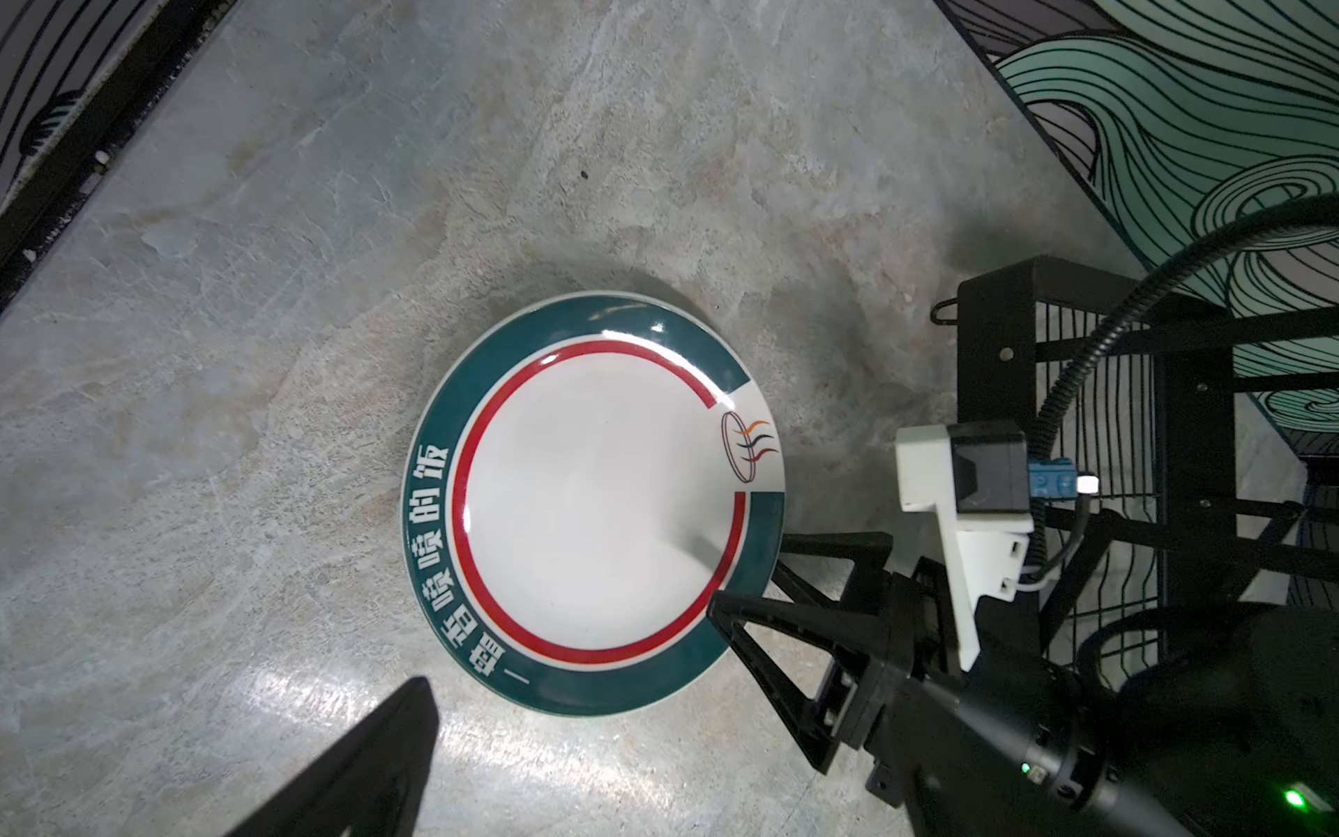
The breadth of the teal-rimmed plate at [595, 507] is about 8.1 inches.
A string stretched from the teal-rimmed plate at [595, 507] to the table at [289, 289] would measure 6.6 inches.
